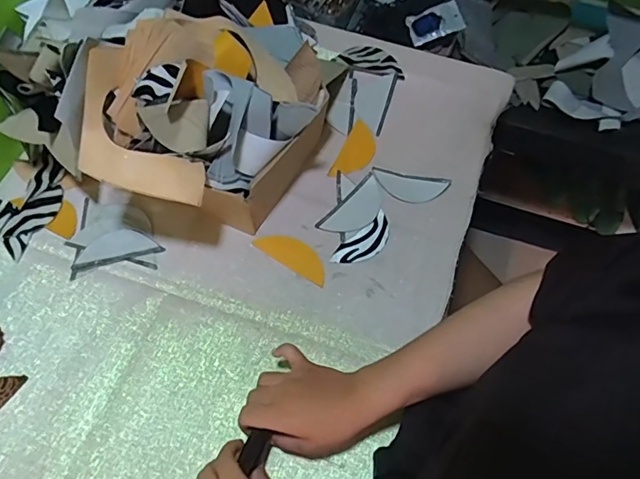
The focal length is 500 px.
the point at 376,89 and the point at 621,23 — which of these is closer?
the point at 376,89

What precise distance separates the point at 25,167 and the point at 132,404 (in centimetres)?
35.6

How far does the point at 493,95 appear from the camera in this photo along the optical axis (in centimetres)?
76.7

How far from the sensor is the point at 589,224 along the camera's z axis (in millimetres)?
1288

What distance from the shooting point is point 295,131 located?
58.5 cm

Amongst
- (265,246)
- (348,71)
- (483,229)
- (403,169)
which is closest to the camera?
(265,246)

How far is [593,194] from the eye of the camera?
1.203 metres

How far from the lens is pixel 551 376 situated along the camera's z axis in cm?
25.7

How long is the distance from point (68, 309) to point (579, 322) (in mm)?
540

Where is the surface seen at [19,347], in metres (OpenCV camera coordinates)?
(-0.339, 0.122, 0.569)

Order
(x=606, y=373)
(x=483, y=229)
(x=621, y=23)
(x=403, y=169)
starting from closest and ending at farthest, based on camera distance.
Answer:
(x=606, y=373)
(x=403, y=169)
(x=621, y=23)
(x=483, y=229)

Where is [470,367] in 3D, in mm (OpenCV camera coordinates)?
(128, 109, 430)

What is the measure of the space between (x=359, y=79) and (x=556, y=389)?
62.1 cm

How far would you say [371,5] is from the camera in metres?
0.984

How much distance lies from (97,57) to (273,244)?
28.8cm

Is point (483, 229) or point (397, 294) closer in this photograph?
point (397, 294)

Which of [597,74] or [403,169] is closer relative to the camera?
[403,169]

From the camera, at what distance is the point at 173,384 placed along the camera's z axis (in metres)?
0.562

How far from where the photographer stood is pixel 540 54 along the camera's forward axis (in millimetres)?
973

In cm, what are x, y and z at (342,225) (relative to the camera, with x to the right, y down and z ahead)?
(3.0, -1.8, 66.2)

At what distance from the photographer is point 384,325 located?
60.5cm

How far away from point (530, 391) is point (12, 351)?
1.803ft

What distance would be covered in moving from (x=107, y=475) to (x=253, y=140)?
1.250 feet
